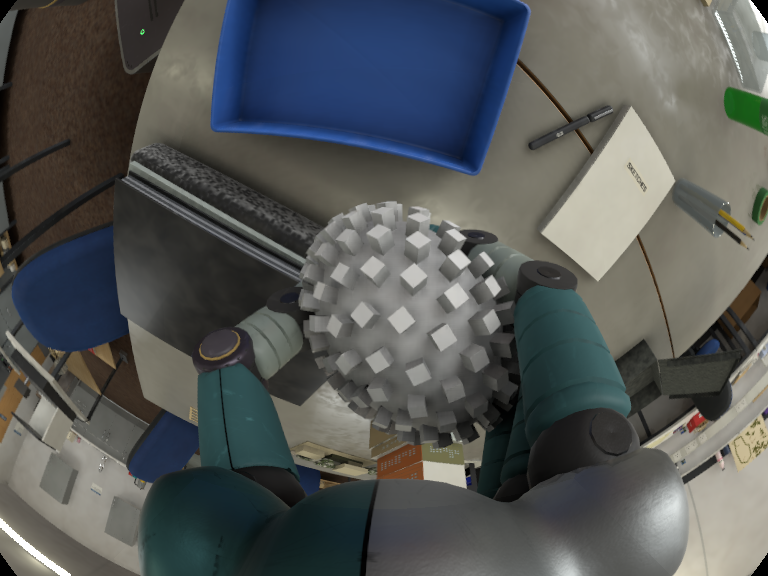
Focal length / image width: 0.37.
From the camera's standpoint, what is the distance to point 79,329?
0.430 metres

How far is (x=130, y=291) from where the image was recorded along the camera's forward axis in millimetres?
284

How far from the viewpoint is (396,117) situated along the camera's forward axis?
0.251 metres

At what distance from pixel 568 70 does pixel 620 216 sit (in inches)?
8.32

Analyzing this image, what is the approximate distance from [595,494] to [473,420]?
95 millimetres

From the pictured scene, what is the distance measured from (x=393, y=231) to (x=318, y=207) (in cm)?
22.4

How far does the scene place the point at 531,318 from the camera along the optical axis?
0.089m

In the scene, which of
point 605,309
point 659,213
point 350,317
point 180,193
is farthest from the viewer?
point 605,309

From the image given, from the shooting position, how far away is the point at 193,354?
0.383 feet

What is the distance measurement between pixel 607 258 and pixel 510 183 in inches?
8.29

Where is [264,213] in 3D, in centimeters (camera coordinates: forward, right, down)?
(27.5, -12.8, -8.0)

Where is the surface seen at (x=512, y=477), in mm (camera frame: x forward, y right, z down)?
(76, 45, 66)

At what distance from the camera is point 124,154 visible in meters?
0.813

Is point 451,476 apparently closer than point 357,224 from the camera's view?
No

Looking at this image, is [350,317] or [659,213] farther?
[659,213]

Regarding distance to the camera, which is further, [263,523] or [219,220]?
[219,220]

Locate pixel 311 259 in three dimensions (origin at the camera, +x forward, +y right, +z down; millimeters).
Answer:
(160, -42, -17)

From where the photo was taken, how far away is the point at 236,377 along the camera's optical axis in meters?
0.106

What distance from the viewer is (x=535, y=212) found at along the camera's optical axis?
0.313m

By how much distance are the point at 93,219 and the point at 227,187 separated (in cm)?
174.8

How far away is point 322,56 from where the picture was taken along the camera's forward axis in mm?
209

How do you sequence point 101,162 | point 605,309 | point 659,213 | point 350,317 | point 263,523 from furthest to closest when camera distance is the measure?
point 101,162
point 605,309
point 659,213
point 350,317
point 263,523

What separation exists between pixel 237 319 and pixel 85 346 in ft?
2.301
